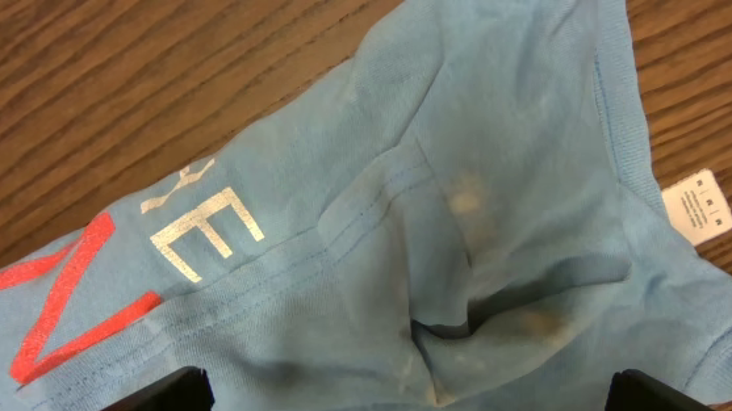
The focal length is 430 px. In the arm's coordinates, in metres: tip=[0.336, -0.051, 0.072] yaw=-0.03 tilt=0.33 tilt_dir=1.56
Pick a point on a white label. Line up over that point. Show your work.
White label: pixel (694, 198)
Going straight down, the gripper lands at: (410, 312)
Gap right in the picture ≈ 0.113 m
Gap up in the picture ≈ 0.042 m
Picture right, in the arm's axes = (cos(yaw), sin(yaw)) = (cos(-0.03), sin(-0.03)) = (1.000, -0.030)
Picture up, in the arm's axes = (-sin(yaw), cos(yaw)) = (0.030, 1.000)
Move = gap right · picture right + gap up · picture up = 0.113 · (1.000, -0.030) + 0.042 · (0.030, 1.000) = (0.114, 0.039) m
New position = tip + move = (0.336, -0.051) + (0.114, 0.039) = (0.450, -0.012) m
Distance to move = √(0.114² + 0.039²) = 0.120 m
Already lined up (within 0.02 m)? 0.120 ≥ 0.02, so no
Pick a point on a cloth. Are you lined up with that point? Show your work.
Cloth: pixel (414, 264)
Going straight down, the gripper lands at: (410, 312)
Gap right in the picture ≈ 0.000 m
Gap up in the picture ≈ 0.018 m
Picture right, in the arm's axes = (cos(yaw), sin(yaw)) = (cos(-0.03), sin(-0.03)) = (1.000, -0.030)
Picture up, in the arm's axes = (-sin(yaw), cos(yaw)) = (0.030, 1.000)
Move = gap right · picture right + gap up · picture up = 0.000 · (1.000, -0.030) + 0.018 · (0.030, 1.000) = (0.001, 0.018) m
New position = tip + move = (0.336, -0.051) + (0.001, 0.018) = (0.337, -0.033) m
Distance to move = √(0.001² + 0.018²) = 0.018 m
Lined up (within 0.02 m)? 0.018 < 0.02, so yes
